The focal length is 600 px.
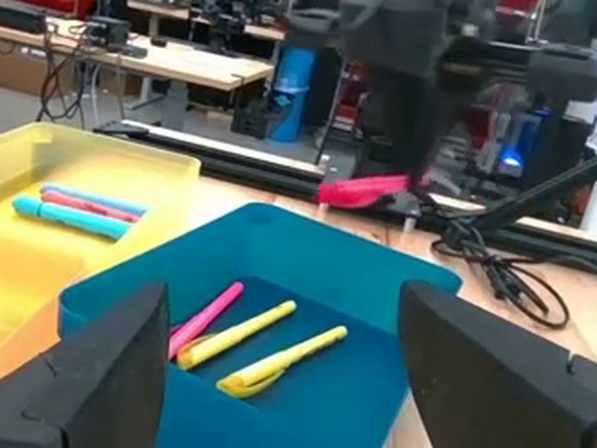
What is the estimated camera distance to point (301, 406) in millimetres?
392

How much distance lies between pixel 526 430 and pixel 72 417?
2.03 inches

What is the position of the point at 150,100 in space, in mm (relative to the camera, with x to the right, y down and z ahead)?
(-765, -634, 2984)

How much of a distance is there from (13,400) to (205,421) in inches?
9.49

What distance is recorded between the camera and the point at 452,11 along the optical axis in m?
0.288

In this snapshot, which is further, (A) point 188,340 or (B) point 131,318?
(A) point 188,340

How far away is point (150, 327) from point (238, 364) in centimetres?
33.7

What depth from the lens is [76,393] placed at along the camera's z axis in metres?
0.063

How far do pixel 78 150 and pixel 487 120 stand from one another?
12.685ft

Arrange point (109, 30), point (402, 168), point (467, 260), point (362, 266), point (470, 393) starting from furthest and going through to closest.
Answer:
point (109, 30), point (467, 260), point (362, 266), point (402, 168), point (470, 393)

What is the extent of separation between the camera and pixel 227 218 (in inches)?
19.24

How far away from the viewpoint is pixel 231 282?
20.43 inches

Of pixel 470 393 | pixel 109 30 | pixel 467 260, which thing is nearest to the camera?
pixel 470 393

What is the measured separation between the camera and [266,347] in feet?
1.449

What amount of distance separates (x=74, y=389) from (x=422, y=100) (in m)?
0.311

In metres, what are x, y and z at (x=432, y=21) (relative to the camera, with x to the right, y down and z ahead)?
(0.060, -0.093, 0.277)

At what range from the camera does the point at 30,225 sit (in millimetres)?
529

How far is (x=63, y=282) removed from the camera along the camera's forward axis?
0.378 metres

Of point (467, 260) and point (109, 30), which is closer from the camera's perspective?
point (467, 260)

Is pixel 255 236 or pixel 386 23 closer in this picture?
pixel 386 23

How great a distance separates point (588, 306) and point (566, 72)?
433mm

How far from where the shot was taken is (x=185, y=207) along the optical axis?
2.039ft

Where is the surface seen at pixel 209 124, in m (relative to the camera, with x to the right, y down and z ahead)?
(-0.442, -0.486, 2.874)
